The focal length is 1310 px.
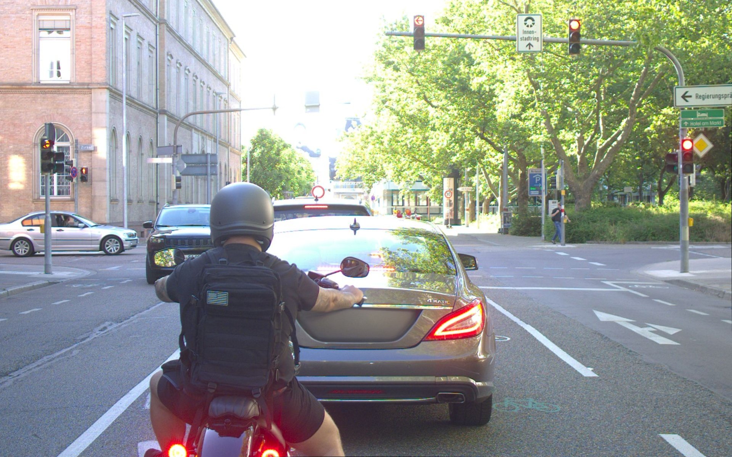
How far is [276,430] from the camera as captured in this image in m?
4.92

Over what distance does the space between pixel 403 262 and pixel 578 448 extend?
172cm

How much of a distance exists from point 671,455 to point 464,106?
204ft

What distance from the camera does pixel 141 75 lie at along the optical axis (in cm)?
5385

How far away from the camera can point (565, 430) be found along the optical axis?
8967 millimetres

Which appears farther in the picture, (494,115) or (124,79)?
(494,115)

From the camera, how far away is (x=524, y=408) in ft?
32.7

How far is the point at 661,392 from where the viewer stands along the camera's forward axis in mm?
11032

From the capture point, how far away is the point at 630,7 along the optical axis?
171 ft

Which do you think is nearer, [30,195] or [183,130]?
[30,195]

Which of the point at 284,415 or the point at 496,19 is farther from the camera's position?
the point at 496,19

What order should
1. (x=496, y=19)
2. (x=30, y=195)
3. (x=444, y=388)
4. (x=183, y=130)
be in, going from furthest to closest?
(x=183, y=130), (x=496, y=19), (x=30, y=195), (x=444, y=388)

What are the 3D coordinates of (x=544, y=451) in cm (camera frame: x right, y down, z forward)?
(114, 142, 823)

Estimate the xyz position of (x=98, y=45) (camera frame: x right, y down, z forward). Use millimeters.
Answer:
(-9787, -6570, 48316)

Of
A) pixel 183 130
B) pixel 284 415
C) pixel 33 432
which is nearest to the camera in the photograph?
pixel 284 415

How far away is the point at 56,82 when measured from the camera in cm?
4827

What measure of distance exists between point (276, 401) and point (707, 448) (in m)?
4.45

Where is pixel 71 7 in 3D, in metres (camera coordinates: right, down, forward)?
(-10.80, -7.96, 48.22)

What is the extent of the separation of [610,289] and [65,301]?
1021cm

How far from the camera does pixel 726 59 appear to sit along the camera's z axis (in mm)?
49380

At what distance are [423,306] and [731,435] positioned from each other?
2.50m

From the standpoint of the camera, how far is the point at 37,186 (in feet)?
159

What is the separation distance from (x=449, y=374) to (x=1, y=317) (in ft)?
40.3
